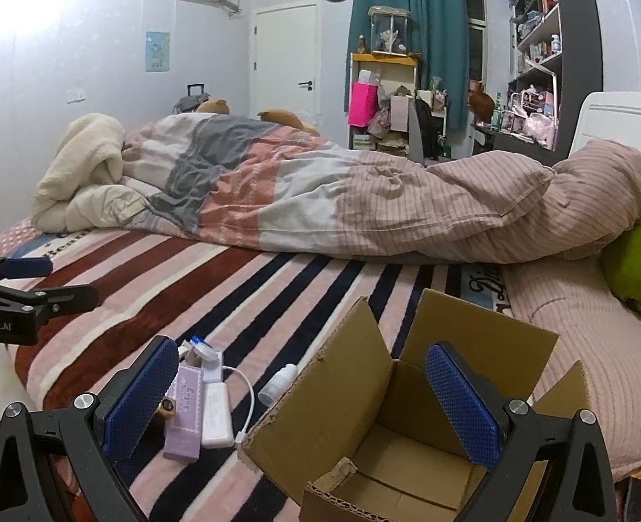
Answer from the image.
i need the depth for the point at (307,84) roughly 2.80m
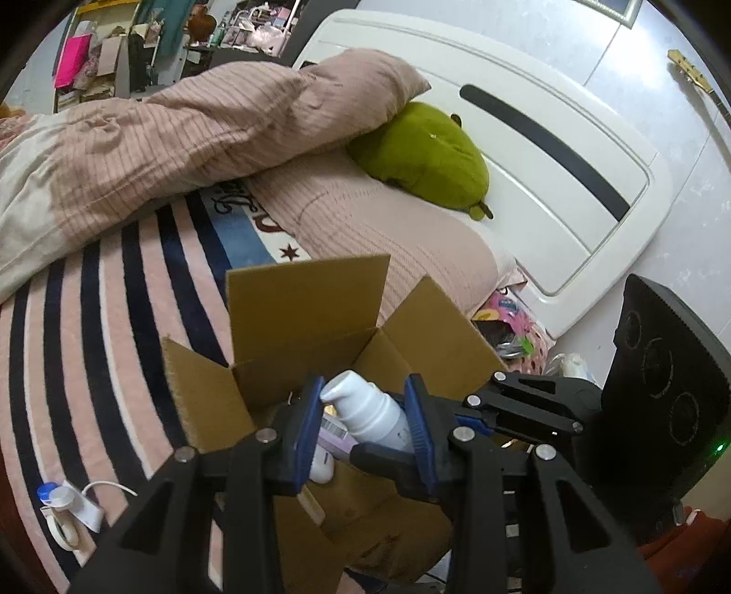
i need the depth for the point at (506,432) roughly 0.12m
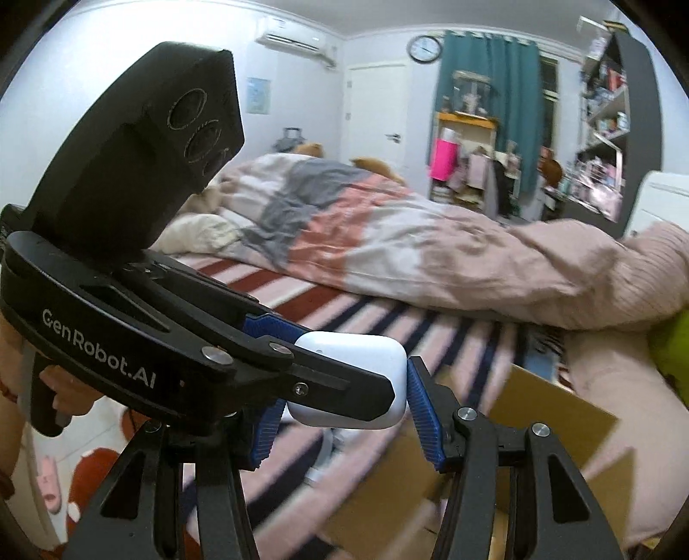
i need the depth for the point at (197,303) roughly 0.11m
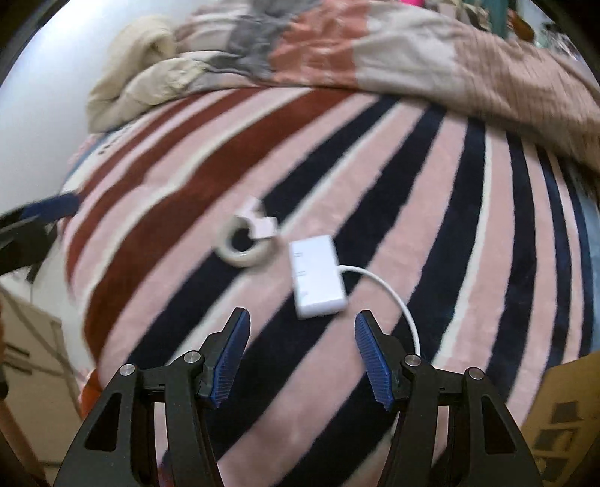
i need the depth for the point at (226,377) roughly 0.08m
